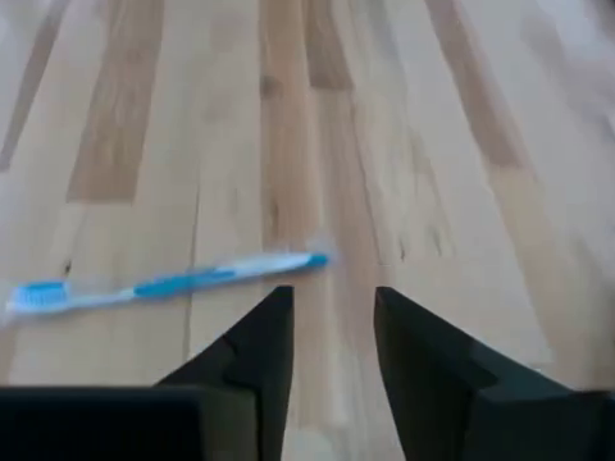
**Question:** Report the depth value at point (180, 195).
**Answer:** 28.7 centimetres

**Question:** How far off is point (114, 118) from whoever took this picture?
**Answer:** 31.6 centimetres

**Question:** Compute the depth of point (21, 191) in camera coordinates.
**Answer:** 27.5 centimetres

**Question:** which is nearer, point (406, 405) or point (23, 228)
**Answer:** point (406, 405)

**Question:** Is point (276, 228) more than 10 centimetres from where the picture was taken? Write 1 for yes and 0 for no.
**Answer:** 1

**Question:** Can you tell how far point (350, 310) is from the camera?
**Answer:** 25.8 centimetres

